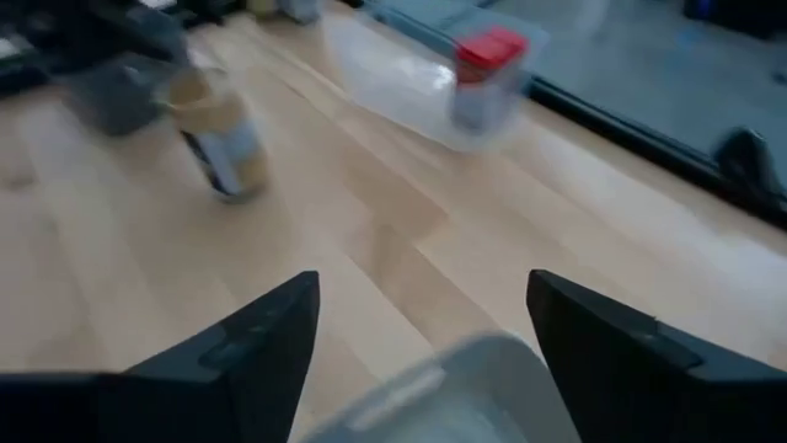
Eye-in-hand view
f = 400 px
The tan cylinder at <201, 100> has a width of 2in.
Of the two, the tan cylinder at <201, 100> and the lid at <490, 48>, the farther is the lid.
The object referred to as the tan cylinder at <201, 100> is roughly 5in long.
